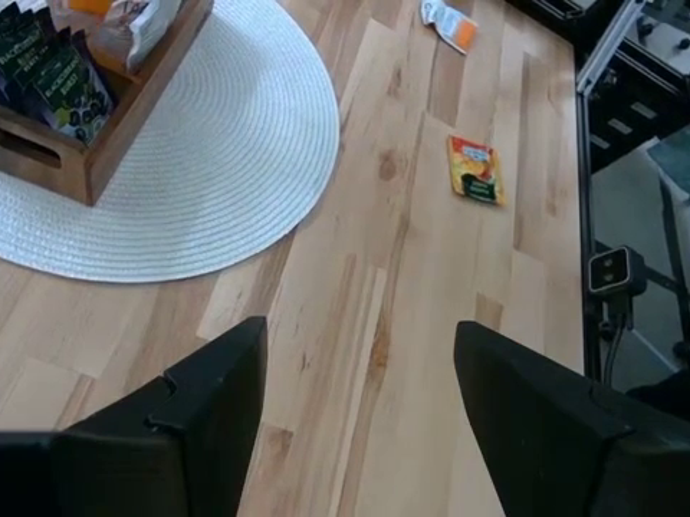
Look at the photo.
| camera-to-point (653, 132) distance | 849mm |
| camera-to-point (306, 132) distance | 437mm |
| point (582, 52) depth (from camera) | 748mm |
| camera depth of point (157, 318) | 317mm |
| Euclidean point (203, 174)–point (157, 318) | 125mm |
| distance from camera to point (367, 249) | 415mm |
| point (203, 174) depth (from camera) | 374mm |
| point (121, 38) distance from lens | 318mm |
